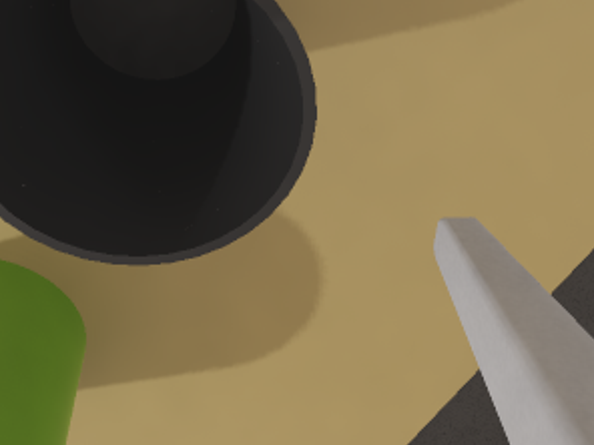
What's the distance from my viewpoint to the cup at pixel 127,91? Answer in cm. Just the number.
21.3

Please identify which of point 67,205 and point 217,107 is nearest the camera.
point 67,205

Report the depth value at point 63,397. Answer in cm. Just the number.
25.6

Given point 428,331 and point 63,249, return the one farther from the camera.
point 428,331

Is the distance from the camera to point 131,95 greater than the distance to point 219,375? Yes or no?
No

How far would I have to move to get from point 428,331 to the cup at pixel 127,91 in a straight line? Answer in cm. Just the number.
17.6

